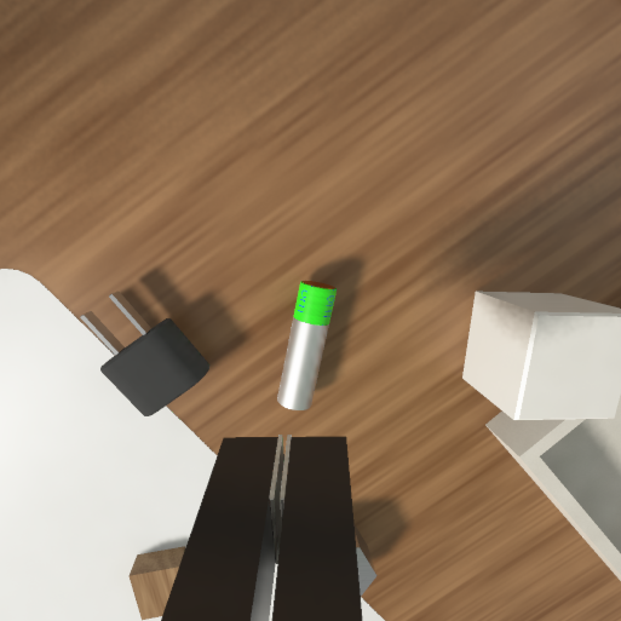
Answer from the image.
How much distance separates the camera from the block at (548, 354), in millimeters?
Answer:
Looks like 129 millimeters.
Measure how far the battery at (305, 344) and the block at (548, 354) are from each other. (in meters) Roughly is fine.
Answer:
Estimated: 0.08 meters.
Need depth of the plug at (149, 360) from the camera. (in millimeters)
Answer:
136 millimeters from the camera.
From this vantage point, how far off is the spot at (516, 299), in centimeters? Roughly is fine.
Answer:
15 centimeters, roughly.
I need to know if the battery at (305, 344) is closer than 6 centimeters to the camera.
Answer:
No
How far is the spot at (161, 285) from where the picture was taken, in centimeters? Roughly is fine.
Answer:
15 centimeters from the camera.
